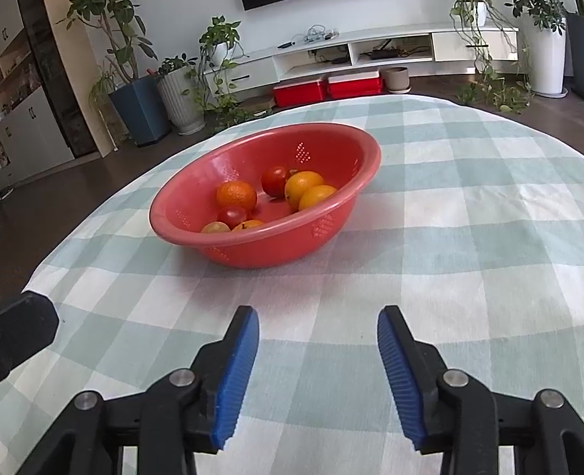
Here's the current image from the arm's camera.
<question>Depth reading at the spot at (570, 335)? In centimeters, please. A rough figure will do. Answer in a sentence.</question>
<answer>The spot at (570, 335) is at a depth of 14 centimetres.</answer>
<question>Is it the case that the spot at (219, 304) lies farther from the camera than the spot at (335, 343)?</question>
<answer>yep</answer>
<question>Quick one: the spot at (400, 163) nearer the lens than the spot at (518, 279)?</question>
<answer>nope</answer>
